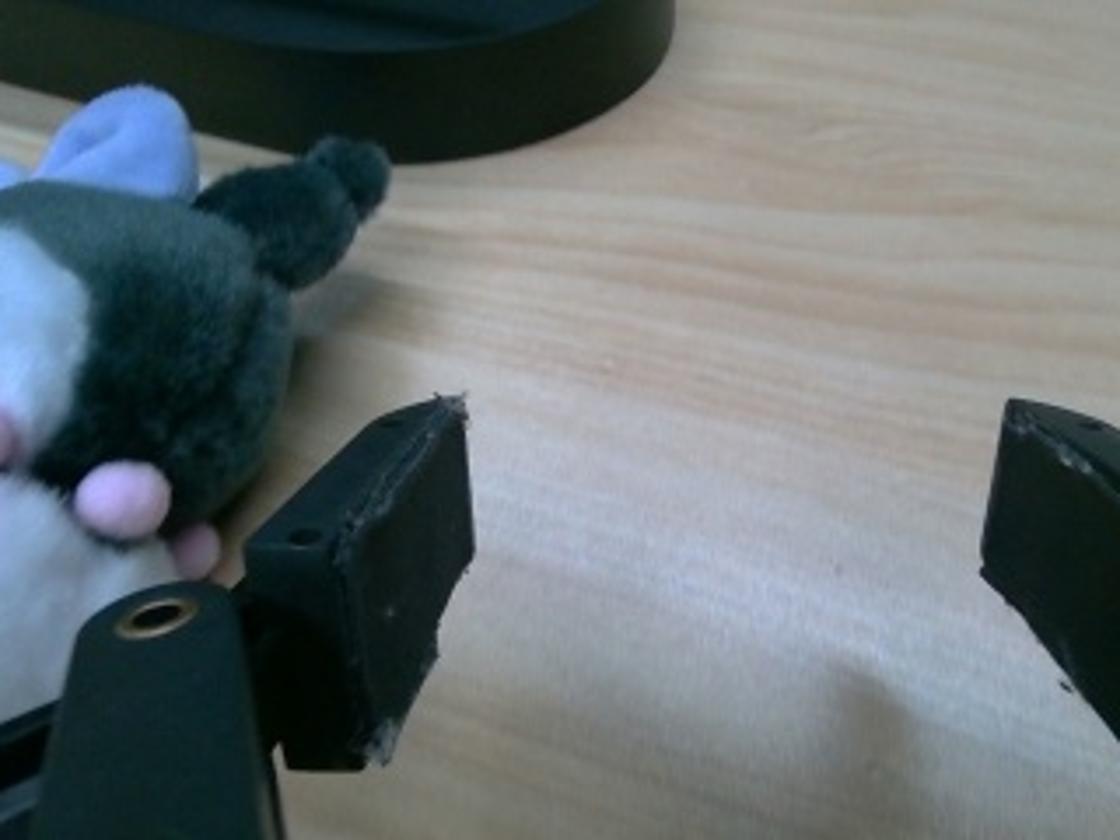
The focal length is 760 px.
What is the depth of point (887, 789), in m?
0.110
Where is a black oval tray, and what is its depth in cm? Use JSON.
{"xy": [453, 89], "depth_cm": 17.5}
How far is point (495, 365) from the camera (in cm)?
15.3
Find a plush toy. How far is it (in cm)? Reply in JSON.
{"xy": [85, 404], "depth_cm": 9.4}
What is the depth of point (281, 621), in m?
0.065
